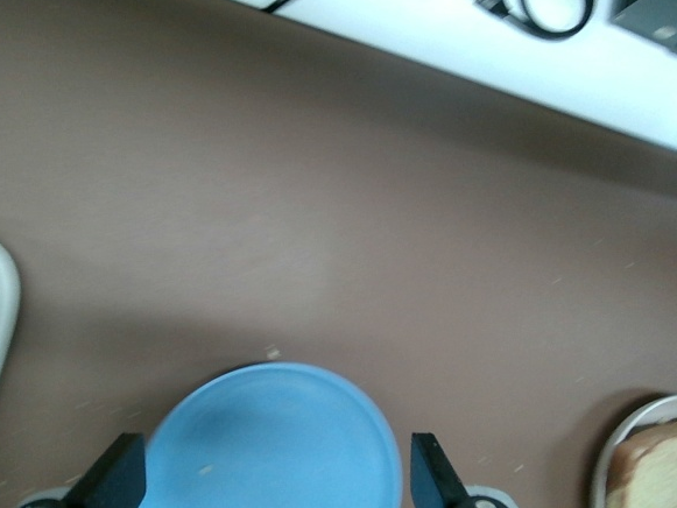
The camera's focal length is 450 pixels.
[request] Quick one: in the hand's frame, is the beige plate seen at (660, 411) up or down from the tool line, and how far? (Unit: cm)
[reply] Go 9.3cm down.
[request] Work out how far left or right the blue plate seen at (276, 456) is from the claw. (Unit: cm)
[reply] Approximately 1.5cm to the left.
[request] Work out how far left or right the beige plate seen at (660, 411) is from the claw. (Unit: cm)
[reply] Approximately 34.4cm to the right.
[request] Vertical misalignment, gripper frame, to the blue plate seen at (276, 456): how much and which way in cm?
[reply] About 10.0cm down.
